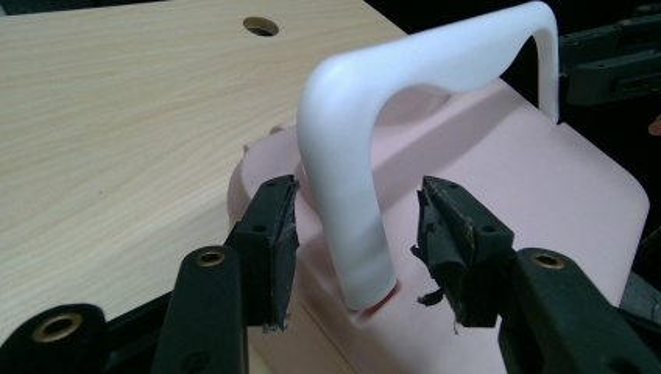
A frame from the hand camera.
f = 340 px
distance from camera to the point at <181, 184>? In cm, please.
29 centimeters

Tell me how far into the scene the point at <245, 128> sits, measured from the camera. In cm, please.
35 centimeters

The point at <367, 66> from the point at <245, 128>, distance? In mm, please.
285 millimeters

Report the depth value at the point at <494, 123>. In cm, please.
20 centimeters

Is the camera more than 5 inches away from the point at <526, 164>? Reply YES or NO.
YES

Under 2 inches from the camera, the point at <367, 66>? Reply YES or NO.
NO

